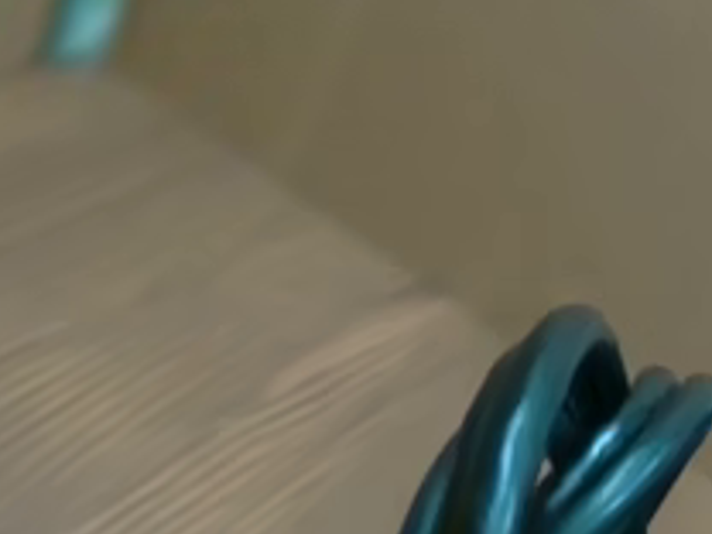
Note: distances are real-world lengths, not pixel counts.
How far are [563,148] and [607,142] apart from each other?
0.036m

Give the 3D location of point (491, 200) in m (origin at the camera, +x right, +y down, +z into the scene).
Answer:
(0.111, -0.054, 0.898)

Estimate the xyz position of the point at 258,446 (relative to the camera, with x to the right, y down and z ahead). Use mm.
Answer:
(-60, 114, 710)

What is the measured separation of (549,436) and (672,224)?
0.760 metres

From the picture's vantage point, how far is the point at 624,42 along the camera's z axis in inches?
31.67

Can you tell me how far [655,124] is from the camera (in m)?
0.814

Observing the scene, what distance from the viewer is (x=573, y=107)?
840 millimetres

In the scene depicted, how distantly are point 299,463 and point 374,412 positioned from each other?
0.294 feet

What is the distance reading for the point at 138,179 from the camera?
2.976 feet

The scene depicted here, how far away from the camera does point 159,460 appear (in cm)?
67.0

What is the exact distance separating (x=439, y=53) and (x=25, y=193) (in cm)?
33.1

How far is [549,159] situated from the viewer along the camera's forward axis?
33.93 inches

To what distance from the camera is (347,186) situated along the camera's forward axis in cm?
95.8

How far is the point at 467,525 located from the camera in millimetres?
91

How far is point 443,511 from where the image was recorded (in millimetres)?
93

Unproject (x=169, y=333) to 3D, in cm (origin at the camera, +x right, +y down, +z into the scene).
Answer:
(-12.5, 4.6, 77.0)

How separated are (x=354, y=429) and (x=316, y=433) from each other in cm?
3.1
